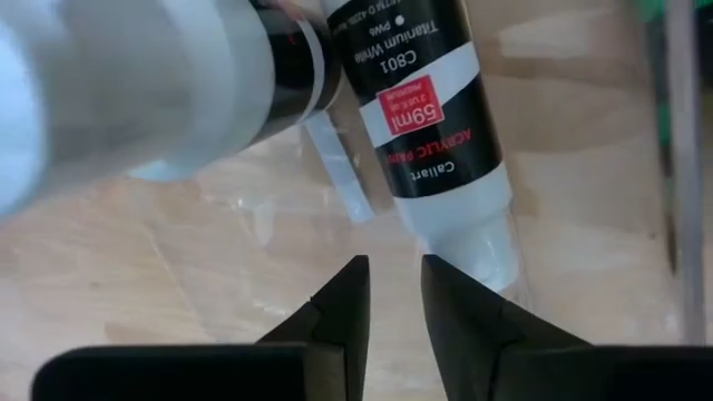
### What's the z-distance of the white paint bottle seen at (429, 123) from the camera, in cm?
Around 8.7 cm.

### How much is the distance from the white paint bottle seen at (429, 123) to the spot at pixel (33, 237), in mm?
Around 195 mm.

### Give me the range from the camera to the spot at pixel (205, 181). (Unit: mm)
Around 142 mm.

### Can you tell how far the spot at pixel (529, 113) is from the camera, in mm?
Around 113 mm.

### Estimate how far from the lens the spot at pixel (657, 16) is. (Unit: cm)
Around 9.8 cm.

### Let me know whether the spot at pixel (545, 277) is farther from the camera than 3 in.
Yes.

